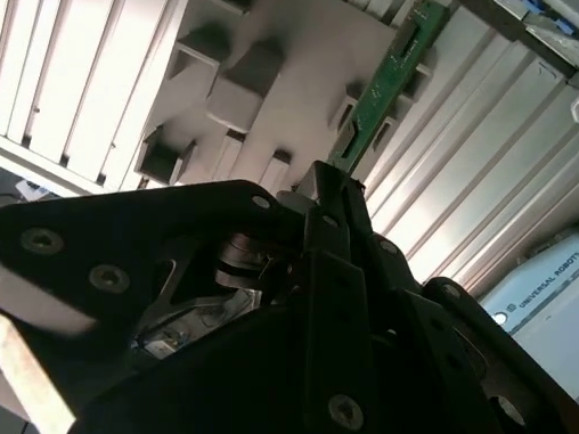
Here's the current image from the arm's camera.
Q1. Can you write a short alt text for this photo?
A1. A black robot gripper is positioned at a narrow green circuit board over a grey fixture on a slotted metal surface.

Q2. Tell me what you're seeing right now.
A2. I see my black gripper in front of a slim green circuit board, with a grey fixture and ridged metal surface behind it and a light blue object marked 'Universal Robots' off to the right.

Q3. How far is the point at <304, 29> from me, looking through this camera? A rough figure will do.
A3. Its depth is about 37cm.

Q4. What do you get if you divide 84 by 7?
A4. 84 divided by 7 is 12.

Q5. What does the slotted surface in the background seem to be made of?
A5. Silvery metal, probably aluminium

Q6. Depth of pixel <268, 320> from the viewer? A rough figure will do.
A6. Depth: 9cm.

